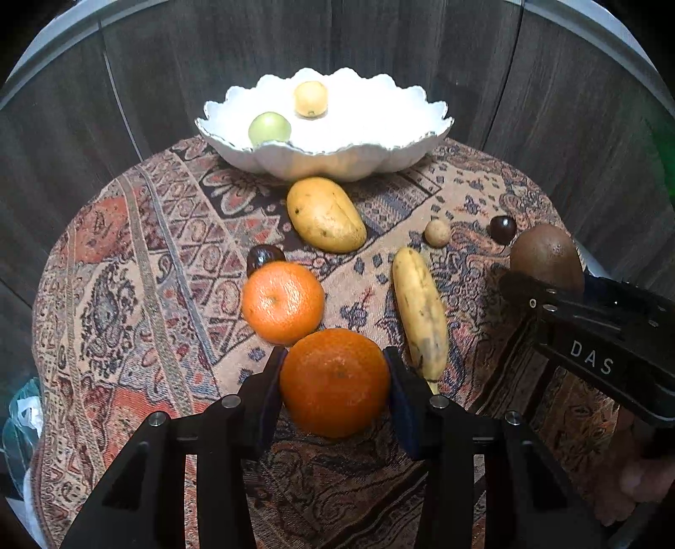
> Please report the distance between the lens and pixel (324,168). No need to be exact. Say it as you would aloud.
nineteen centimetres
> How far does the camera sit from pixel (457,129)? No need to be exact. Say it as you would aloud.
thirty-five centimetres
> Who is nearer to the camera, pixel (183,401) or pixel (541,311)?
pixel (541,311)
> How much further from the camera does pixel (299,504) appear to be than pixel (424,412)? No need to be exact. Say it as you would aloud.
three centimetres
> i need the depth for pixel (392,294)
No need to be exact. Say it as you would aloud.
eighteen centimetres
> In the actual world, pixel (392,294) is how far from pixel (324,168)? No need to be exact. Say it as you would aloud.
eleven centimetres
